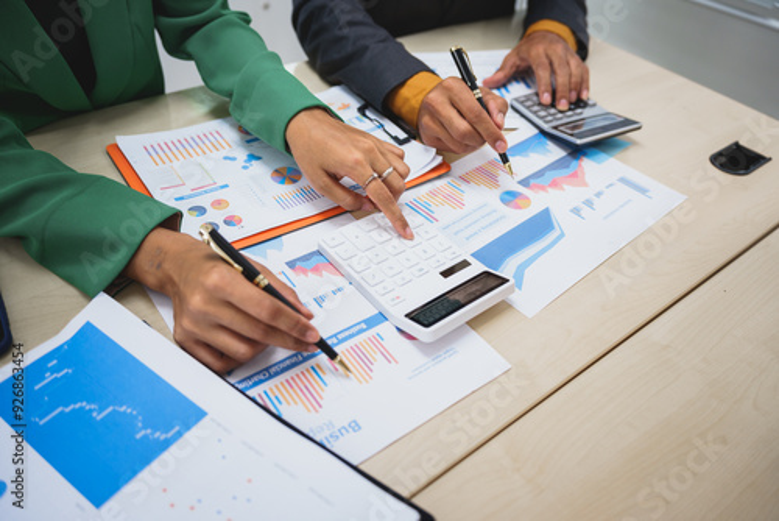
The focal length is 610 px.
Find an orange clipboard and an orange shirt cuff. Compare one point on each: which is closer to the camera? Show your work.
Orange clipboard: pixel (268, 231), depth ≈ 51.2 cm
Orange shirt cuff: pixel (412, 95), depth ≈ 62.9 cm
Compare the depths: 51.2 < 62.9
Closer to the camera: orange clipboard
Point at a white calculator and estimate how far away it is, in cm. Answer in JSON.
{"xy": [415, 275], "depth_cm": 47.0}
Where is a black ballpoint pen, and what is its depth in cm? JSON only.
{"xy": [259, 281], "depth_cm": 41.6}
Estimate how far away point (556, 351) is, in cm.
44.6
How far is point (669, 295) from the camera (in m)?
0.489
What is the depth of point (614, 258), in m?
0.514
